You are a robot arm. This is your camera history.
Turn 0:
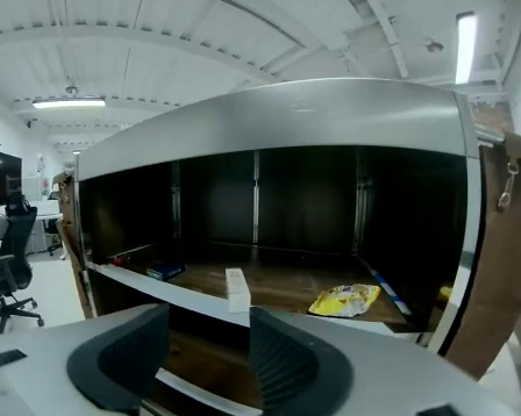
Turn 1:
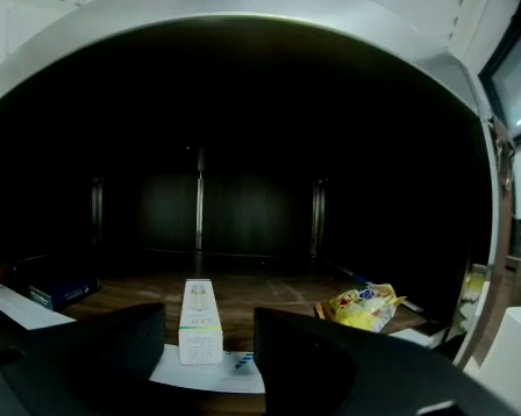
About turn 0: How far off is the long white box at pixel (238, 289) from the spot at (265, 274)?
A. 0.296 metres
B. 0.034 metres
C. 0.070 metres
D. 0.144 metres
D.
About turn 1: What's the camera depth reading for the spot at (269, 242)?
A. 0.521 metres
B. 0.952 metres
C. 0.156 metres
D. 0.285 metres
A.
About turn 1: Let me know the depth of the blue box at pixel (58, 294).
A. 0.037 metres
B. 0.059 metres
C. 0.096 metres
C.
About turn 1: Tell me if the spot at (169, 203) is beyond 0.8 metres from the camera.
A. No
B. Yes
A.
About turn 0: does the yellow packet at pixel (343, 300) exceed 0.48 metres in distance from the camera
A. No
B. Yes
A.
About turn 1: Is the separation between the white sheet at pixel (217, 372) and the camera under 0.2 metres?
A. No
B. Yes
B.
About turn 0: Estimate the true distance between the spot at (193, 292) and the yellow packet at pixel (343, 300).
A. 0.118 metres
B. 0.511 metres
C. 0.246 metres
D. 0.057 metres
C.
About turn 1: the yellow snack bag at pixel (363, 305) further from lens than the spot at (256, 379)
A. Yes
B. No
A.
